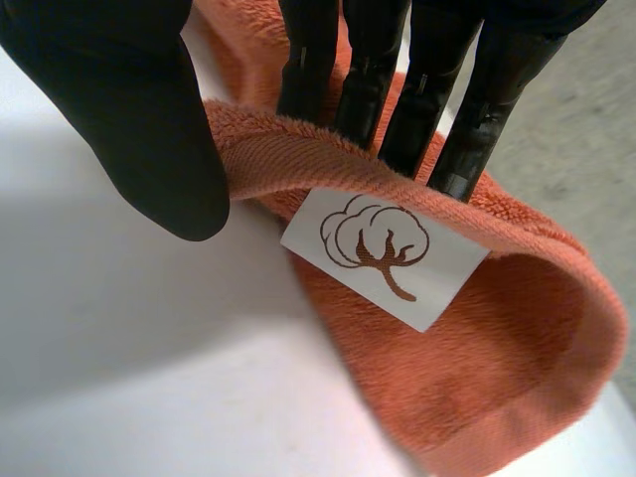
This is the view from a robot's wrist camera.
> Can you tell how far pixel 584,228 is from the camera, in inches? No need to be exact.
Looks like 22in.
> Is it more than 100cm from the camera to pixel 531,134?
No.
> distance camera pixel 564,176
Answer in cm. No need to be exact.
Maybe 58cm.
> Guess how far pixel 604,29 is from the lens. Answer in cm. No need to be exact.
I'd say 54cm.
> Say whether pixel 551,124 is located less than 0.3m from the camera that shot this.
No.
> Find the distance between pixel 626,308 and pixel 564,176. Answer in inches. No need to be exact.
approx 8in
